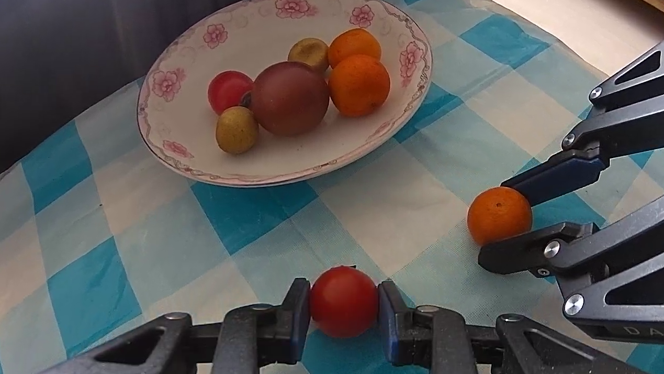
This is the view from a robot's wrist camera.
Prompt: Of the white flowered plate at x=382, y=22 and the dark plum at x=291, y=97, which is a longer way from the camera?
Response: white flowered plate

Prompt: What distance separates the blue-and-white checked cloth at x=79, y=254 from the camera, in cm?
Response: 18.6

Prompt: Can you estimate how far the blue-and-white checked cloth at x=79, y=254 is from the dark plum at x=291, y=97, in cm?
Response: 15.1

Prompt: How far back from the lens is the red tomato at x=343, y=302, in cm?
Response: 13.6

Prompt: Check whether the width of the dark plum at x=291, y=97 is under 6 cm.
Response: Yes.

